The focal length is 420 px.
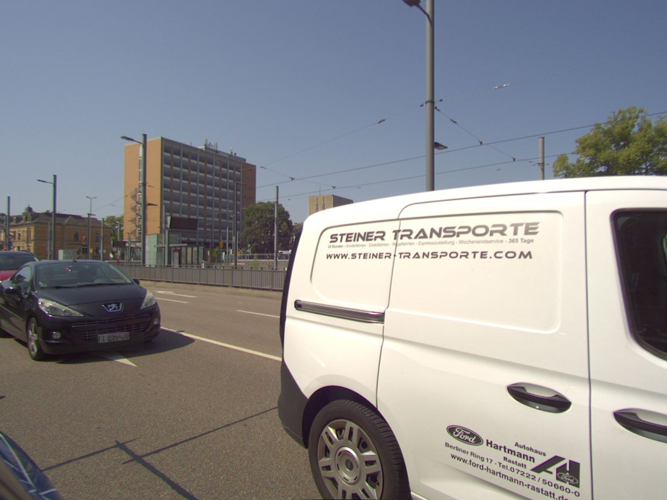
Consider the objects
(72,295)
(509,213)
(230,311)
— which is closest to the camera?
(509,213)

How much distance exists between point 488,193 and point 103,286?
6416 mm

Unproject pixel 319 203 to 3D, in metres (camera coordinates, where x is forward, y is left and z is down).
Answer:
(2.63, 0.09, -0.28)

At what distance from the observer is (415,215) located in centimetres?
217

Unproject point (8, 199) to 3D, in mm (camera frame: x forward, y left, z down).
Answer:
(53080, 40615, -6100)

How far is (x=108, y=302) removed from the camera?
20.8 feet

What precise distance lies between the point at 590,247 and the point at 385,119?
1208 mm

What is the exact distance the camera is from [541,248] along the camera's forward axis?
1607 mm

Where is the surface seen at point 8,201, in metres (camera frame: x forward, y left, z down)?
(53.15, 40.63, -5.88)

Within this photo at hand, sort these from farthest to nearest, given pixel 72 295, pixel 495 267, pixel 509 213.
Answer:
pixel 72 295, pixel 509 213, pixel 495 267

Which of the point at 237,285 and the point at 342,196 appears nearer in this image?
the point at 342,196

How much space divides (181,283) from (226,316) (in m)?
12.3

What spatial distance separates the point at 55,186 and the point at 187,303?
33856 mm

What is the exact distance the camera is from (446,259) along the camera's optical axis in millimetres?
1878

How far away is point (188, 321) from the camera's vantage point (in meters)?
9.68

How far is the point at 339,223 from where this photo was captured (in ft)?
8.36

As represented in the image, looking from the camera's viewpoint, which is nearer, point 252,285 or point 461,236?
point 461,236

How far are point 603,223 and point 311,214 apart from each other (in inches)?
65.5

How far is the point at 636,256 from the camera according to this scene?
1464mm

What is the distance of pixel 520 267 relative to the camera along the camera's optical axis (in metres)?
1.62

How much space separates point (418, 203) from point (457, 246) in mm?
381

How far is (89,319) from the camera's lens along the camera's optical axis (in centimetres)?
578

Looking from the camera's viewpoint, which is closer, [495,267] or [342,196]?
[495,267]
